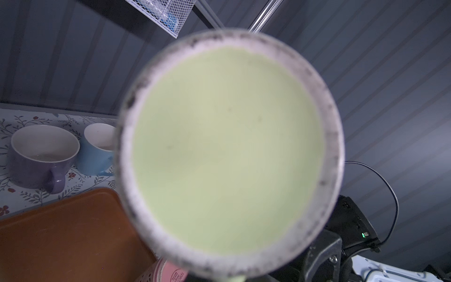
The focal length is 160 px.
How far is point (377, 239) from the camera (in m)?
0.21
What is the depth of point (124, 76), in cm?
51.5
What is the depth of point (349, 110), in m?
0.56
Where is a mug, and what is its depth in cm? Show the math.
Location: (94, 159)
Endpoints: (94, 175), (95, 123)
Apparent size = √((95 − 94)² + (175 − 123)²) = 52 px
True size ≈ 11.6 cm
Depth = focal length × true size ÷ apparent size = 160 × 11.6 ÷ 52 = 35.7 cm
